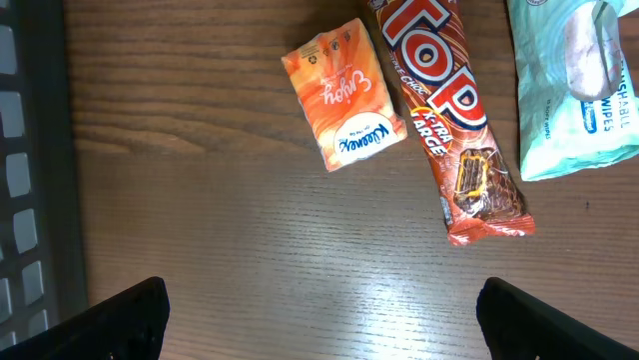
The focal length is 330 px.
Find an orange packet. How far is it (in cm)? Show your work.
Location: (333, 70)
Edge pixels: (319, 34), (370, 156)
Size in the image = sqrt((370 - 319)**2 + (156 - 34)**2) = 132 px
Real size ~ 7.5 cm
Depth = focal length * real size / size in the image = 330 * 7.5 / 132 = 18.8 cm
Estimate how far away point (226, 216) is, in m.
0.24
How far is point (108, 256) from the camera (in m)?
0.26
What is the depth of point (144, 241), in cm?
25.4
